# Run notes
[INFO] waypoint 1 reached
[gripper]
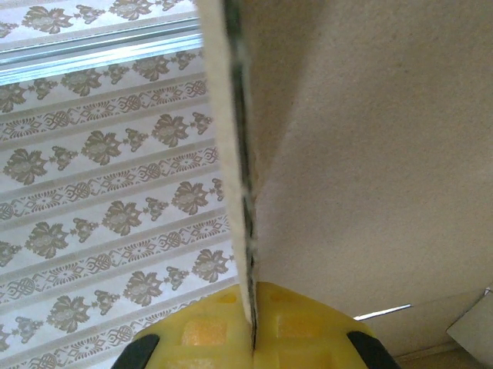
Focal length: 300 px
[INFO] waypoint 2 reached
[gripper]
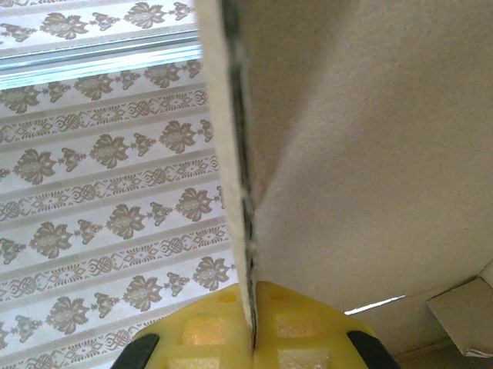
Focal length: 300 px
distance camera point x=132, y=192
~0.586 m

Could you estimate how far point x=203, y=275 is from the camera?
~0.593 m

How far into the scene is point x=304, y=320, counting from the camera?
~0.071 m

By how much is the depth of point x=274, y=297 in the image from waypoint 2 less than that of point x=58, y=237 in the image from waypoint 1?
0.471 m

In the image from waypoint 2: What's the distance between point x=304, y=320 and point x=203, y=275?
~0.552 m

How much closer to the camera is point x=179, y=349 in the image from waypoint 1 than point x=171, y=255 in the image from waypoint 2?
0.526 m

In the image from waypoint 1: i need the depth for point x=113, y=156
~0.580 m

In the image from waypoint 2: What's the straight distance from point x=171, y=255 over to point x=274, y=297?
~0.542 m

